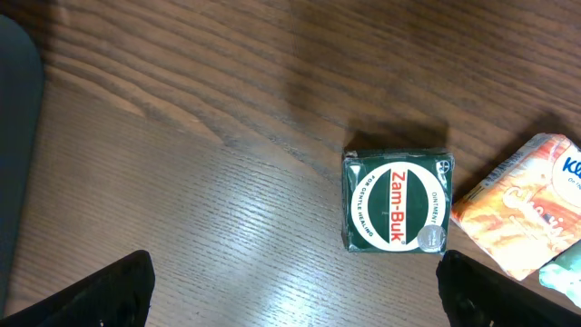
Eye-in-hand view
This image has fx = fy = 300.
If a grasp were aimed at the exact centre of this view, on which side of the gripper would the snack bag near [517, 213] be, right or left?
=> right
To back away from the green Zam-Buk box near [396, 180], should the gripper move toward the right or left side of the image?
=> left
